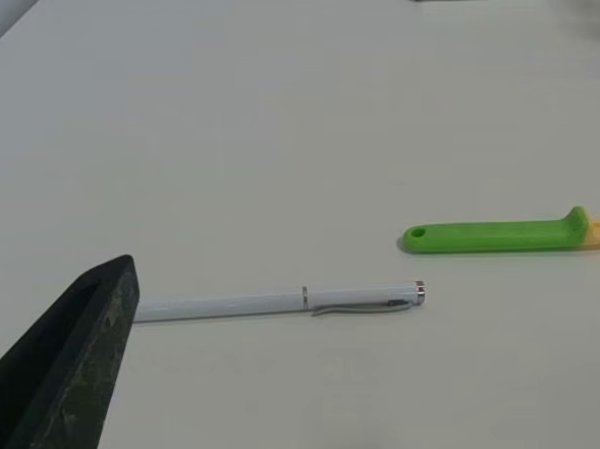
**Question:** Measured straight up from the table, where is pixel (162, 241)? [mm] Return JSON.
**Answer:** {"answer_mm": 0}

